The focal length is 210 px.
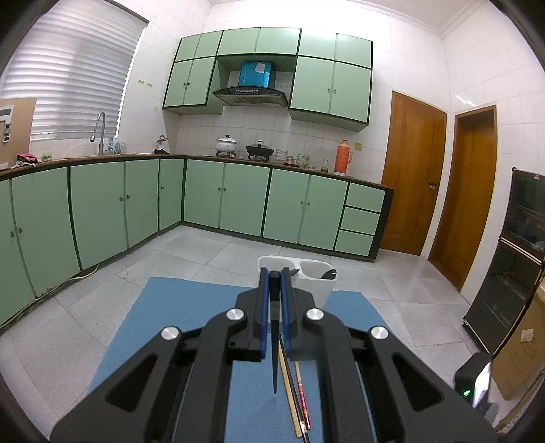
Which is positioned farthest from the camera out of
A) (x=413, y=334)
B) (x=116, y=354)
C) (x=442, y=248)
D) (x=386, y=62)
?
(x=442, y=248)

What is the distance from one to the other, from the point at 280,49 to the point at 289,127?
964mm

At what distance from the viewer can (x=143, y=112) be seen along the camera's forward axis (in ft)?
5.689

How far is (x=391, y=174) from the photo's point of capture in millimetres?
2222

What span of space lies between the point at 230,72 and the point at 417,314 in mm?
3262

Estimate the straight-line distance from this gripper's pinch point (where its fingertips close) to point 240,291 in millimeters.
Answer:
388

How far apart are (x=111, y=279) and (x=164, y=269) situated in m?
0.414

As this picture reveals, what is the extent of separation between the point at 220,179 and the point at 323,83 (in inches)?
55.84

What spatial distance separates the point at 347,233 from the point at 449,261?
1.540 meters

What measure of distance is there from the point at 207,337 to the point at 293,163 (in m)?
2.069

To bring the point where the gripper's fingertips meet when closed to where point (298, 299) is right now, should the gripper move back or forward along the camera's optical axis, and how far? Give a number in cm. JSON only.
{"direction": "back", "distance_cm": 4.1}

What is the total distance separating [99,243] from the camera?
1.072 m

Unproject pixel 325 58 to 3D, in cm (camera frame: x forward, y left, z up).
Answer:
(158.2, -52.1, 167.2)

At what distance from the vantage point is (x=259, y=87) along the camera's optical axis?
5.807 ft

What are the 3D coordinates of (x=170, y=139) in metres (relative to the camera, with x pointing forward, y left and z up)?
(2.361, 1.360, 1.117)

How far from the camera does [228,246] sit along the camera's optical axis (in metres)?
1.902

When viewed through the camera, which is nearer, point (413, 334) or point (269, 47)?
point (413, 334)

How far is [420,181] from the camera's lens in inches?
85.27

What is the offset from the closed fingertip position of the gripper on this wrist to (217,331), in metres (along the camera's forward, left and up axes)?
(-0.066, 0.019, -0.002)

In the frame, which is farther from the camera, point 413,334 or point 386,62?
point 386,62

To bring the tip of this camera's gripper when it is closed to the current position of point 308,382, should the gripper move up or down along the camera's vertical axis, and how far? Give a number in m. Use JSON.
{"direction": "down", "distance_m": 0.219}

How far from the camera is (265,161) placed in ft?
7.114

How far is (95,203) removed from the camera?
99.1 cm

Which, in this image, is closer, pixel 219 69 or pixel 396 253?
pixel 219 69

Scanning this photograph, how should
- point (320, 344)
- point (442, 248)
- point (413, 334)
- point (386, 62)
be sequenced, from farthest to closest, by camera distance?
1. point (442, 248)
2. point (386, 62)
3. point (413, 334)
4. point (320, 344)

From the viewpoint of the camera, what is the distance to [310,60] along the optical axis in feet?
5.306

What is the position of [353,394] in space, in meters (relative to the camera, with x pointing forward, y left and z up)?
(0.038, -0.021, -0.044)
